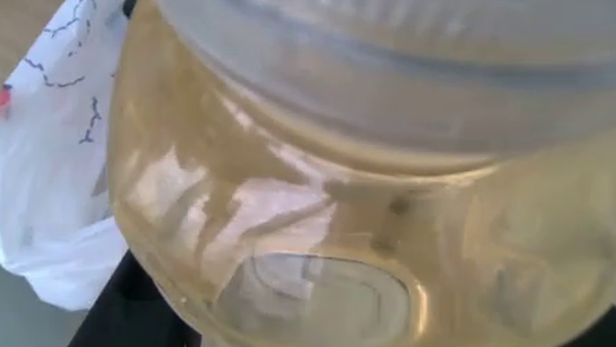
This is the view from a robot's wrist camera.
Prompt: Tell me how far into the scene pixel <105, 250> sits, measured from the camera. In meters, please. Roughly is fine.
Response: About 0.32 meters from the camera.

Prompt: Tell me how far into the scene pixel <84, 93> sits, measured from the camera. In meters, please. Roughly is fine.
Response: About 0.39 meters from the camera.

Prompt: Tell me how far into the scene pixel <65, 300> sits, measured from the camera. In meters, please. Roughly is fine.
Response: About 0.35 meters from the camera.

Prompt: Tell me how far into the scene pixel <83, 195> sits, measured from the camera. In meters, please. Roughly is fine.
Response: About 0.39 meters from the camera.

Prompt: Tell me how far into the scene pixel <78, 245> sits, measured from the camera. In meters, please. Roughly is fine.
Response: About 0.30 meters from the camera.

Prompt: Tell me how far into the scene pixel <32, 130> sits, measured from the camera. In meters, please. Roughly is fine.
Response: About 0.34 meters from the camera.

